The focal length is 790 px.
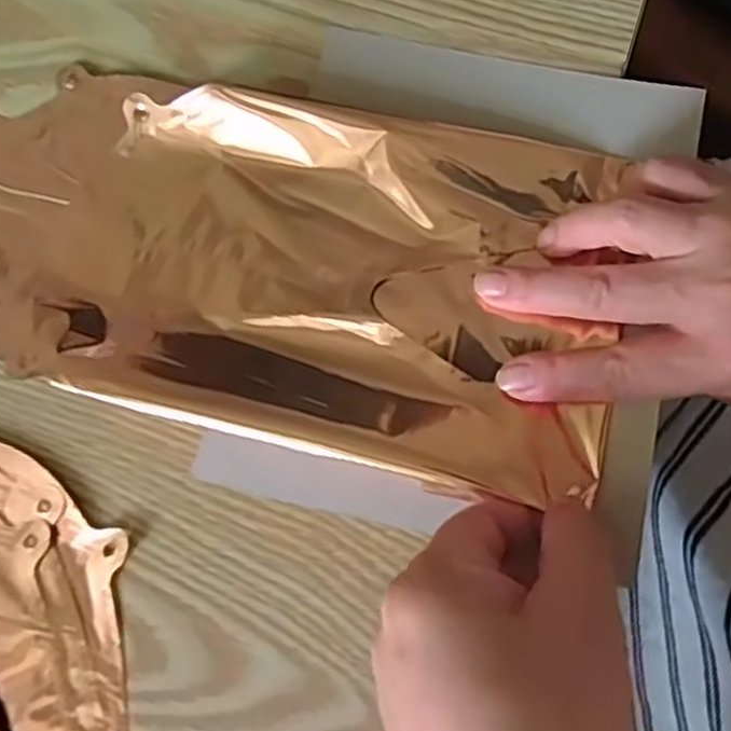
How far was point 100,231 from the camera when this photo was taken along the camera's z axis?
0.336 m

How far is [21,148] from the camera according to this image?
34.5cm

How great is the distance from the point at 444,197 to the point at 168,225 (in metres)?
0.112

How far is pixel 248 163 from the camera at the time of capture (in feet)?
1.065

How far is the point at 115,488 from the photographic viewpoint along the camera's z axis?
0.324 m

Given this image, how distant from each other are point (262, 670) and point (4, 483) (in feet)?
0.384

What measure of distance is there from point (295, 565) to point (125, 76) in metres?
0.211

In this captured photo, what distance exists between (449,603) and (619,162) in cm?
17.8

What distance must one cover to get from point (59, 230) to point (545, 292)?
0.199 meters

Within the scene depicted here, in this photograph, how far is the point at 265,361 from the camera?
31.3 cm

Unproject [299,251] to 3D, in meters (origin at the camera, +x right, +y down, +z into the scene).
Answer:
(-0.025, -0.047, 0.320)

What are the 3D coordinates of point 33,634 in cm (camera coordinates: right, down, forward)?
(-11.1, 8.7, 32.2)

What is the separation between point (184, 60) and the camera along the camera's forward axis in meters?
0.341

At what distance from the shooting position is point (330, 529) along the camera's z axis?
31.1 centimetres

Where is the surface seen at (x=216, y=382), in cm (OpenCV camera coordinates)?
(-5.3, 0.2, 31.2)

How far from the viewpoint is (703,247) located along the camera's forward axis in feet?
0.838

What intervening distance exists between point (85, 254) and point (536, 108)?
0.634 ft

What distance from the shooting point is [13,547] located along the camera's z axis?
32.7cm
